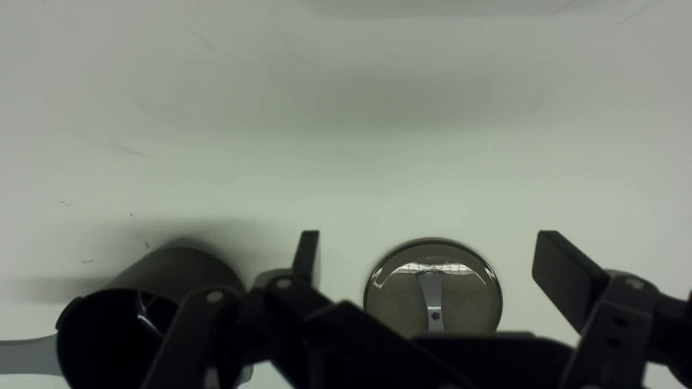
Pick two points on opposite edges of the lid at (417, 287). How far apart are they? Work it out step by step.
Real span ≈ 11.1 cm
Edges: (364, 290), (499, 284)
Apparent span = √((499 - 364)² + (290 - 284)²) = 135 px
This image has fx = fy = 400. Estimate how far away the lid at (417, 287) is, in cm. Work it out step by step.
Depth = focal length × real span / apparent span = 400 × 11.1 / 135 = 32.9 cm
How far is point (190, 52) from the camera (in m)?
0.300
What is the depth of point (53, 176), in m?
0.330
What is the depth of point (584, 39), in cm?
28.0
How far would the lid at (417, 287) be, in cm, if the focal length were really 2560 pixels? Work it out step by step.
Depth = focal length × real span / apparent span = 2560 × 11.1 / 135 = 210.5 cm
